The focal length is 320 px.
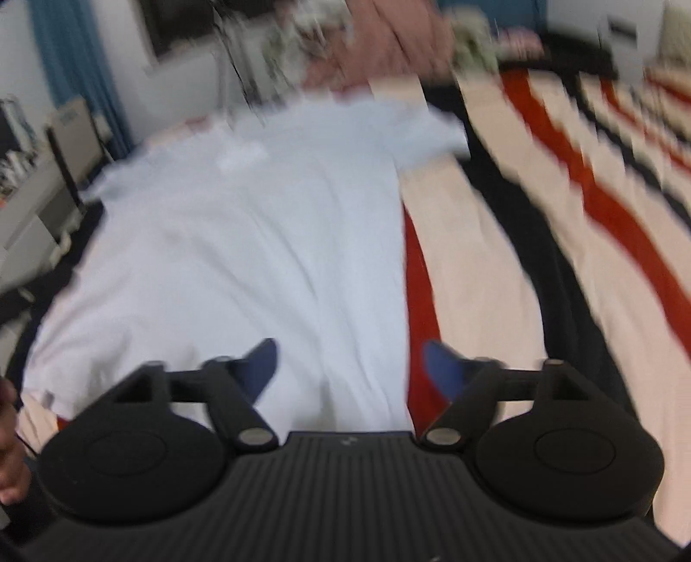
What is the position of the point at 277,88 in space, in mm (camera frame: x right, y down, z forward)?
(-331, -798, 1244)

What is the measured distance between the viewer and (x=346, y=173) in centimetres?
47.2

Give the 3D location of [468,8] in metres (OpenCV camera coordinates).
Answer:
(0.654, -1.454, 1.264)

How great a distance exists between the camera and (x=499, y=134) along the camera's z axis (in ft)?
1.737

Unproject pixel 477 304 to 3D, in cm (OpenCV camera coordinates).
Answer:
(12.7, 3.6, 30.6)

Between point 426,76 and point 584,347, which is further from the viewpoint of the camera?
point 426,76

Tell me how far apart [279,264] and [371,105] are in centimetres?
42.2

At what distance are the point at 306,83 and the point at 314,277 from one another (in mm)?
1136

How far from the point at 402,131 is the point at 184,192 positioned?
0.411m

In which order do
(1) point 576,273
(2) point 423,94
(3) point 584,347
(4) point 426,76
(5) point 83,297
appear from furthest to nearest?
(4) point 426,76
(2) point 423,94
(5) point 83,297
(1) point 576,273
(3) point 584,347

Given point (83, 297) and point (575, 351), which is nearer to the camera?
point (575, 351)

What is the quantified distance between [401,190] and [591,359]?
0.333 m

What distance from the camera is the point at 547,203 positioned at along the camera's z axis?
1.231 feet

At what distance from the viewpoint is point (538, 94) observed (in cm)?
58.8

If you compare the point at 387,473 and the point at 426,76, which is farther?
the point at 426,76

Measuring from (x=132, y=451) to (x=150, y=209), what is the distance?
0.578 metres

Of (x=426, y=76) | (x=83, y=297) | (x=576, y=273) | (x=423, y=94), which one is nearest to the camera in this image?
(x=576, y=273)

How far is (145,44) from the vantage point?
122.7 cm

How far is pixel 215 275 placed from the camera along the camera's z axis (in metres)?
0.366

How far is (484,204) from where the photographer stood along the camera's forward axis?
40.9cm

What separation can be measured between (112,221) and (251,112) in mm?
424

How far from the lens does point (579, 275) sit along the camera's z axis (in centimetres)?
30.2

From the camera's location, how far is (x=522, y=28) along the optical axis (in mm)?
1336
